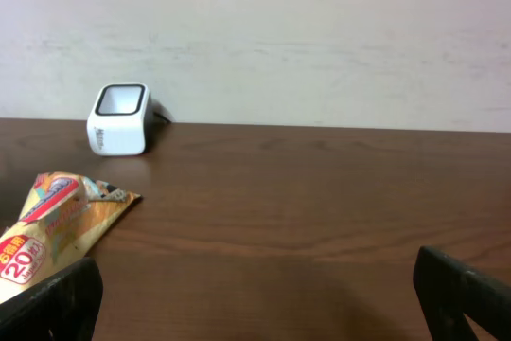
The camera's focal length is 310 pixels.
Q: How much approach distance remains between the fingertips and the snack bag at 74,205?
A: ~7.6 in.
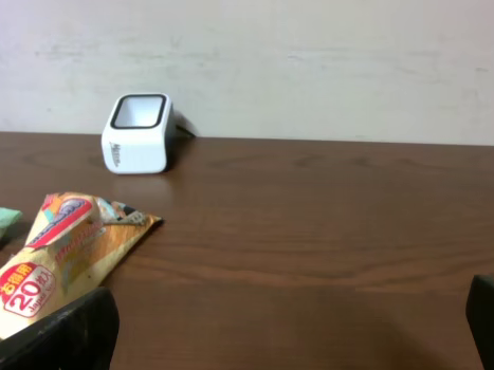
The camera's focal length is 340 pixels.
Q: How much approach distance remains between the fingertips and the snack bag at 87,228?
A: ~7.6 in.
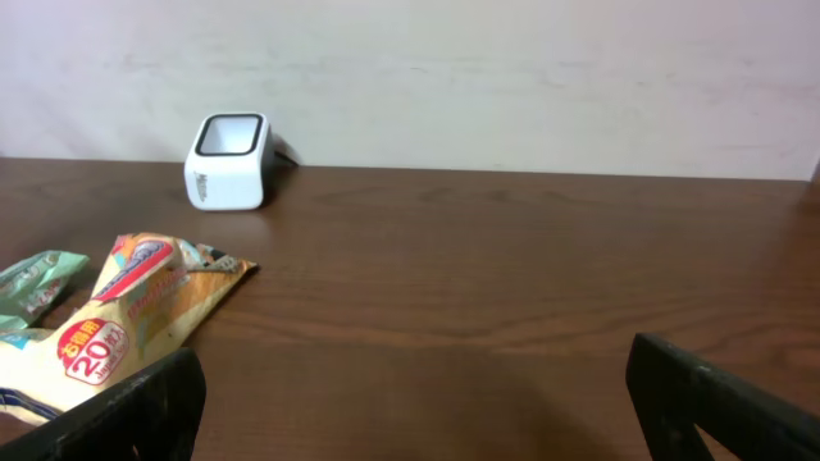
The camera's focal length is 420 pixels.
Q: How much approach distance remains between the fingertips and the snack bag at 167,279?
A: ~7.5 in.
